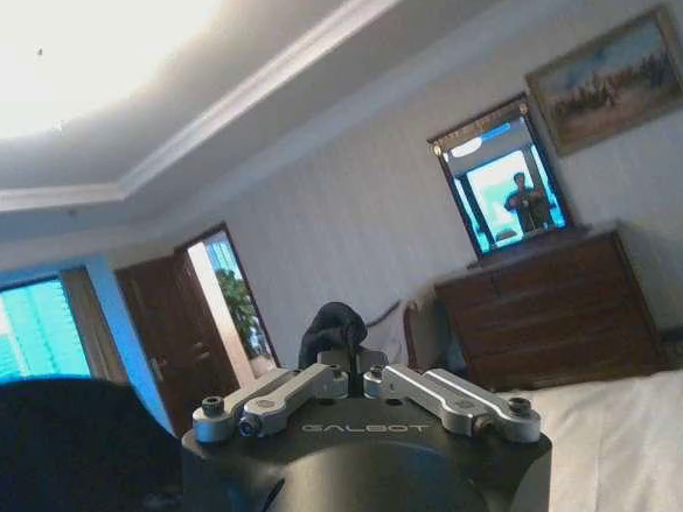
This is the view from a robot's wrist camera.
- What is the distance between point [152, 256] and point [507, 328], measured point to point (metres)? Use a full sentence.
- Point [507, 328] lies at a distance from point [152, 256] of about 3.80 meters.
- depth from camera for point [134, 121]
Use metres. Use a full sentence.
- Seen from the camera, point [134, 121] lies at a depth of 2.93 meters.
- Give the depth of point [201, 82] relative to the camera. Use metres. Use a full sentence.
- Point [201, 82] lies at roughly 2.78 meters from the camera.
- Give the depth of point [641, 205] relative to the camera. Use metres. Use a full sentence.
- The camera is separated from point [641, 205] by 2.95 meters.
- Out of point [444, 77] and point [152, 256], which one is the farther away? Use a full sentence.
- Ranking point [444, 77] and point [152, 256] by depth, the farther comes out as point [152, 256].
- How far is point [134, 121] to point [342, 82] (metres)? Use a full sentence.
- Point [134, 121] and point [342, 82] are 1.48 meters apart.
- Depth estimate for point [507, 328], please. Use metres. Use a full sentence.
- In camera coordinates, point [507, 328] has a depth of 3.04 meters.
